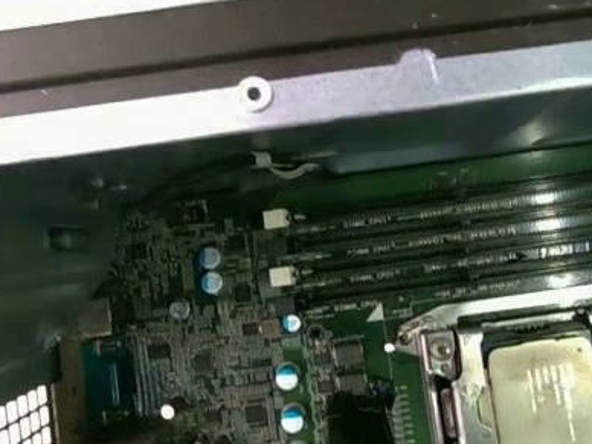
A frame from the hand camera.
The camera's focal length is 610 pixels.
the spot at pixel (537, 144) depth from viewpoint: 0.221 m
the spot at pixel (553, 395) → the spot at pixel (537, 144) length: 0.092 m
direct distance the spot at pixel (508, 307)–the spot at pixel (415, 363): 0.041 m
measured depth of the spot at pixel (508, 307): 0.227 m
depth offset the spot at pixel (553, 395) relative to the spot at pixel (580, 84): 0.137 m
the spot at pixel (450, 234) depth from viewpoint: 0.229 m
depth of the spot at pixel (510, 302): 0.228 m
camera depth of the spot at pixel (415, 363): 0.229 m
